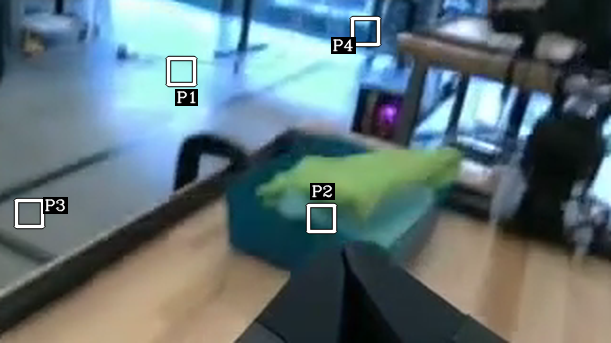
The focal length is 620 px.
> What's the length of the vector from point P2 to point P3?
6.5 ft
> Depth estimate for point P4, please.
14.4 ft
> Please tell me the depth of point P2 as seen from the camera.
1.9 ft
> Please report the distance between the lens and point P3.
7.4 ft
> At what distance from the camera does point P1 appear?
14.5 ft
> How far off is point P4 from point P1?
4.4 ft
